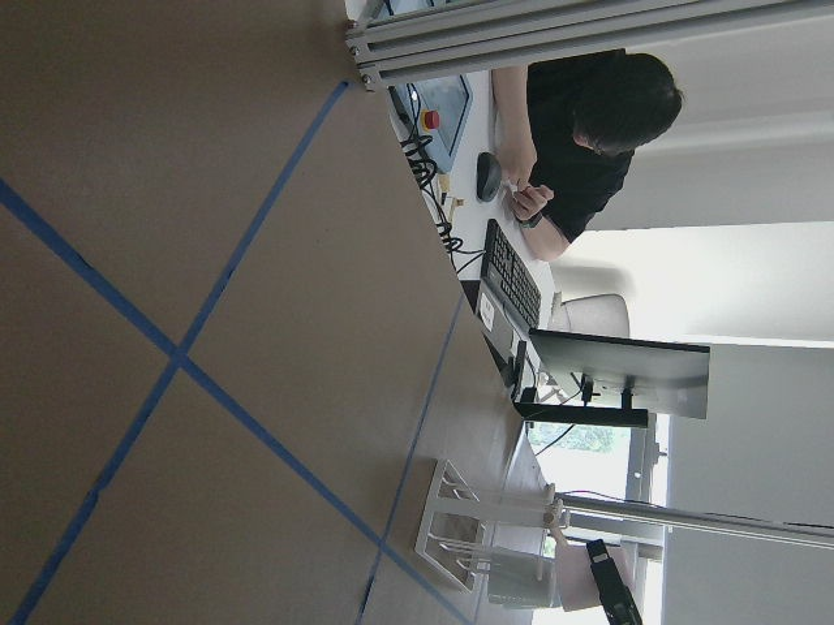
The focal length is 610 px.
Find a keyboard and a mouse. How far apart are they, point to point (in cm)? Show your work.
Keyboard: at (504, 274), depth ≈ 140.6 cm
Mouse: at (488, 185), depth ≈ 127.4 cm
Offset across the image ≈ 18.5 cm
Depth offset = 140.6 - 127.4 = 13.2 cm
Distance = √(offset across the image² + depth offset²) = √(18.5² + 13.2²) = 22.7 cm
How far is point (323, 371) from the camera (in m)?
0.604
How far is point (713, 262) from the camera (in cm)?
241.1
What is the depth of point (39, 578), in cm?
34.8
